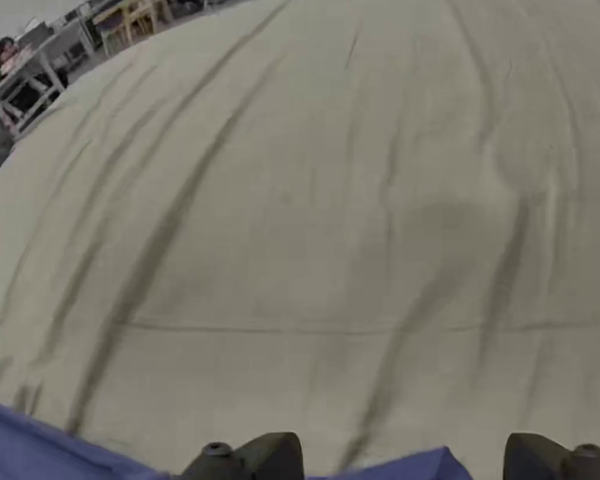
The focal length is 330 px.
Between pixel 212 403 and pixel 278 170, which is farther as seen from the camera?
pixel 278 170

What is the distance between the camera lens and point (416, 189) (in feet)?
0.722

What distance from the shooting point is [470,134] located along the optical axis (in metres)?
0.241

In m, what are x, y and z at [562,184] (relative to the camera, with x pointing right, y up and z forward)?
(0.182, 0.049, 0.188)

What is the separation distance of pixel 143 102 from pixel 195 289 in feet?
1.400

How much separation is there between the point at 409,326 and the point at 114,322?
221 mm

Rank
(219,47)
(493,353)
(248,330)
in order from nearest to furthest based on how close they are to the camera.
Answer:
1. (493,353)
2. (248,330)
3. (219,47)

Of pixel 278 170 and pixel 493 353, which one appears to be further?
pixel 278 170

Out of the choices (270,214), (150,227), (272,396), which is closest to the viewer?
(272,396)

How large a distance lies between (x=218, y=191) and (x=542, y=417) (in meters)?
0.280

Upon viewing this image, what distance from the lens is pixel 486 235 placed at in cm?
18.2

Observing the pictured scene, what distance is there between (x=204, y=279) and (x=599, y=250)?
0.871ft

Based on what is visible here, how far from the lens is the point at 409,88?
30.3 centimetres

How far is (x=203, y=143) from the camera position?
34.2cm

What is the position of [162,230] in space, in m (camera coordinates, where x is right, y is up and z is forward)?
(-0.119, 0.011, 0.279)

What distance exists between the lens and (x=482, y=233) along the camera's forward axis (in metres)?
0.184

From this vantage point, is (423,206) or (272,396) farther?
(423,206)

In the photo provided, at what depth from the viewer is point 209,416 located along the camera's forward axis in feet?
0.567

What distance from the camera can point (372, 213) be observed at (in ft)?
0.717

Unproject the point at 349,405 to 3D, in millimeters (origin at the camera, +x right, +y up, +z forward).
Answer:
(21, -82, 151)

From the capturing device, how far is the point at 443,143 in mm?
242

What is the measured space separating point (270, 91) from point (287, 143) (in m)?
0.117

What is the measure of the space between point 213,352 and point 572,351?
0.207m
